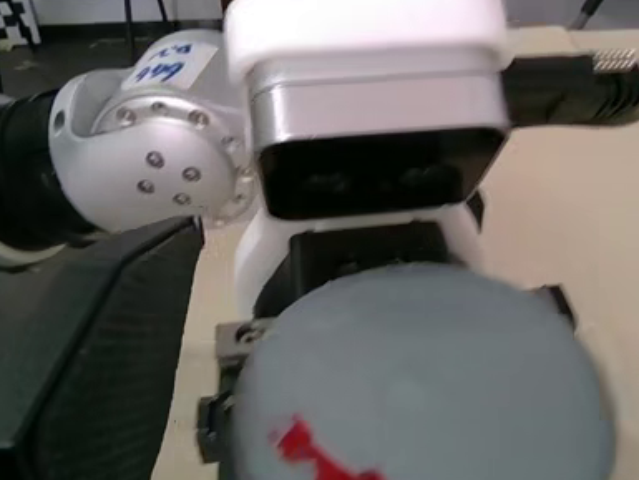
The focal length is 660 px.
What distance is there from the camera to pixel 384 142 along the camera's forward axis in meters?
0.100

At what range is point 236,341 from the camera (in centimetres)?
13.9

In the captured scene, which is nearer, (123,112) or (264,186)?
(264,186)

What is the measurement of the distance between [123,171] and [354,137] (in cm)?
13.5

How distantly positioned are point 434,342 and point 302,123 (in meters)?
0.037

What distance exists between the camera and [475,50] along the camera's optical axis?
0.327 ft

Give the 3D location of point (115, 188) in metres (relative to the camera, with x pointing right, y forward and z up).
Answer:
(-0.066, 0.219, 0.017)

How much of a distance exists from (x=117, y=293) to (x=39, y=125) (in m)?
0.175

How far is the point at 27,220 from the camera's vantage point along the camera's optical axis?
9.40 inches

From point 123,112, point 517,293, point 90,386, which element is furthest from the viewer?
point 123,112

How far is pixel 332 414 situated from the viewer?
0.262ft

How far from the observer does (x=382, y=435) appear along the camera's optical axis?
0.254ft

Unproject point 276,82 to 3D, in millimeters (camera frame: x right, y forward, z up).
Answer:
(-7, 100, 24)

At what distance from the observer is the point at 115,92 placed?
230 mm

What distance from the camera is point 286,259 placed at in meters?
0.144

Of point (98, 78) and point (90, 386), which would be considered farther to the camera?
point (98, 78)

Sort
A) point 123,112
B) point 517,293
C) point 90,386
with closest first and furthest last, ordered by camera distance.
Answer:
point 90,386, point 517,293, point 123,112

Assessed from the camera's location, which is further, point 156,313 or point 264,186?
point 264,186

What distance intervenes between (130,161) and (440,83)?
0.138 m

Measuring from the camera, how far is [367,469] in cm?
7.5

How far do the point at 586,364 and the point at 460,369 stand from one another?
1.8 centimetres

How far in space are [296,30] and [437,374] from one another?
5.5 centimetres

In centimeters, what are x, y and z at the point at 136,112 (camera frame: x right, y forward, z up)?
(-5.7, 20.7, 4.0)
